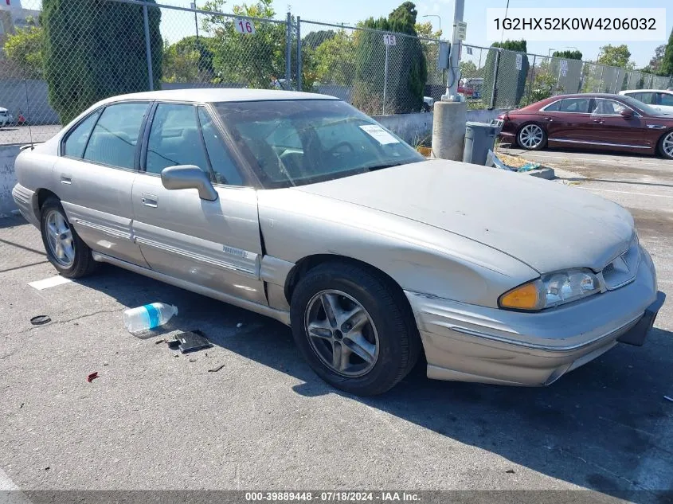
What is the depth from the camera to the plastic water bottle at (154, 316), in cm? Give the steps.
Edge pixels: (124, 324), (177, 310)
True size parallel to the image plane ≈ 38.1 cm
Size in pixels = √((177 - 124)² + (324 - 310)²) = 55 px
Focal length ≈ 580 px
Depth = focal length × true size / size in pixels = 580 × 38.1 / 55 = 401.8 cm
